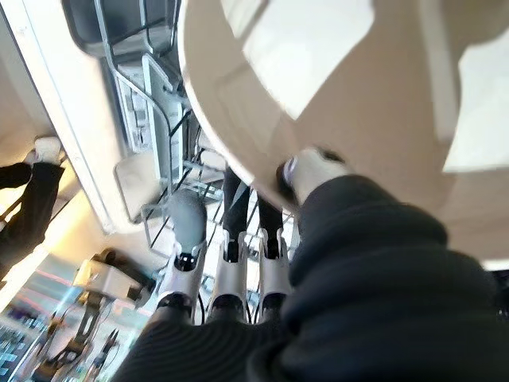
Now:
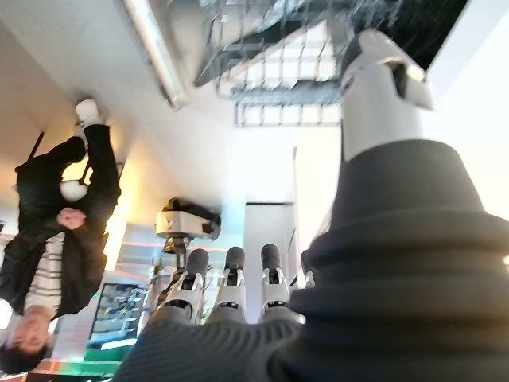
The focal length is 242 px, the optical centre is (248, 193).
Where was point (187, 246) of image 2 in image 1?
[102, 308]
